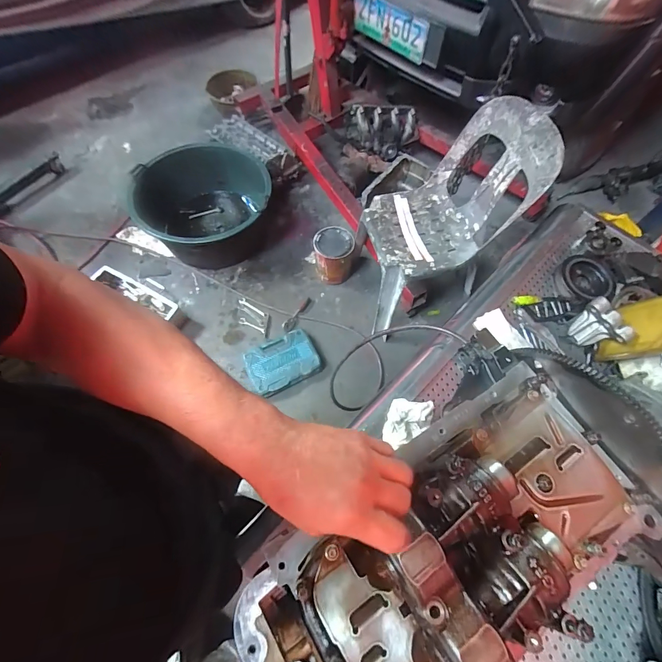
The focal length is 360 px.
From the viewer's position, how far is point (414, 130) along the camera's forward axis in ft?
6.102

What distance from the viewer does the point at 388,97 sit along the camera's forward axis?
1709 millimetres

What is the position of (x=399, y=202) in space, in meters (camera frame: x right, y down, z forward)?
(0.264, -0.494, 1.345)

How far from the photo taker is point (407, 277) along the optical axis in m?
1.183

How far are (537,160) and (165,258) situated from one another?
1.570m

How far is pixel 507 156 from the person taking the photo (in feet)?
3.465

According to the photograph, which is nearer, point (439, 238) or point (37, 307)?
point (37, 307)

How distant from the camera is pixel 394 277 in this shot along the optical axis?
1.212 meters

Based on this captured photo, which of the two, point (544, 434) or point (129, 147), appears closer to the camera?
point (544, 434)

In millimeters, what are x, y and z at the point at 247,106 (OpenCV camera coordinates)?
(-493, -1338, 2118)

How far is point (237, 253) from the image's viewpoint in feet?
6.323

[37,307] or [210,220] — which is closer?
[37,307]

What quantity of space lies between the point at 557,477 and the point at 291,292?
1384mm

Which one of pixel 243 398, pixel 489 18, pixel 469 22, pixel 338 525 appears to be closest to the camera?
pixel 338 525

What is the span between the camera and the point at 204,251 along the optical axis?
6.235 feet

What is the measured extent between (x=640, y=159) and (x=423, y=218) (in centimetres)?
153.6

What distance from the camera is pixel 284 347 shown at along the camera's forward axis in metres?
1.463

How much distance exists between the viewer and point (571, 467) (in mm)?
402

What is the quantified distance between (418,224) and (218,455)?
121.3 centimetres

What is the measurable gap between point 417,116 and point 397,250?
995 millimetres

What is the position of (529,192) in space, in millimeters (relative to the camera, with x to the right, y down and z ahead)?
(560, -391, 973)

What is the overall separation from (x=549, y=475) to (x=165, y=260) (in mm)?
1756

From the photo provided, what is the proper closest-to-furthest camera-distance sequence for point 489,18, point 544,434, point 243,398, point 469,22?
point 243,398, point 544,434, point 489,18, point 469,22
